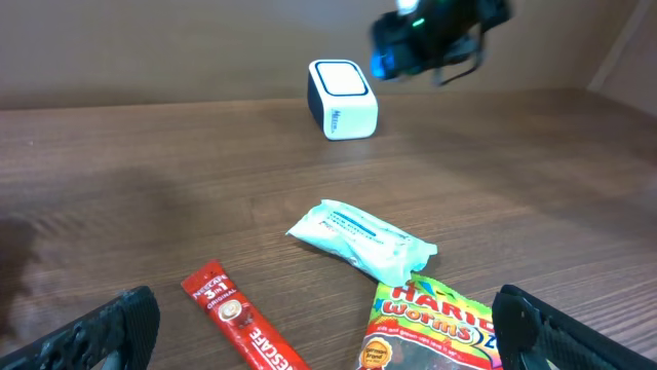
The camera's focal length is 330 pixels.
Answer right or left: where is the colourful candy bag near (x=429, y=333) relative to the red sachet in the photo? Right.
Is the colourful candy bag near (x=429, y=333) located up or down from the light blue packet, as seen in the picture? Down.
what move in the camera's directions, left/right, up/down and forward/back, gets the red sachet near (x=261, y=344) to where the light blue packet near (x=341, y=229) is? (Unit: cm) Right by 6.1 cm, then up by 7.2 cm, then forward by 8.3 cm.
